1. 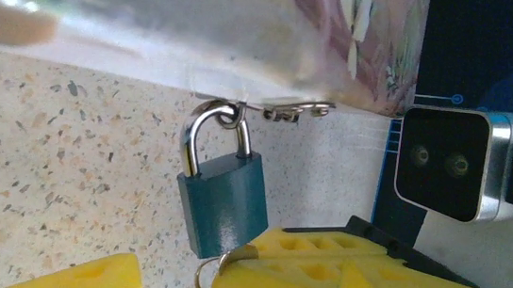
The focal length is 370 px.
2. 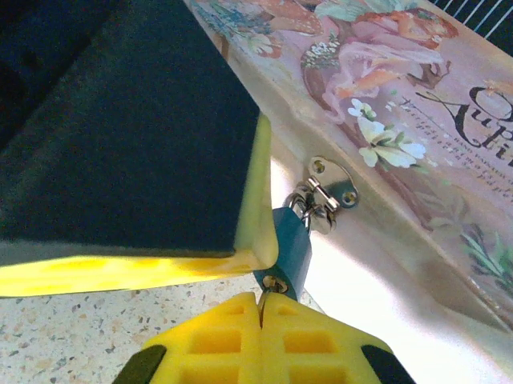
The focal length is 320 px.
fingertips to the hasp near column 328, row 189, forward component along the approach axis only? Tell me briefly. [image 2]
36 mm or so.

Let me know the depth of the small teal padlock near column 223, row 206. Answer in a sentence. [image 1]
I'd say 97 mm.

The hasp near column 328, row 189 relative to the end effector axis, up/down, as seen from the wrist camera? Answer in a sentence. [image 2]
Go 23 mm up.

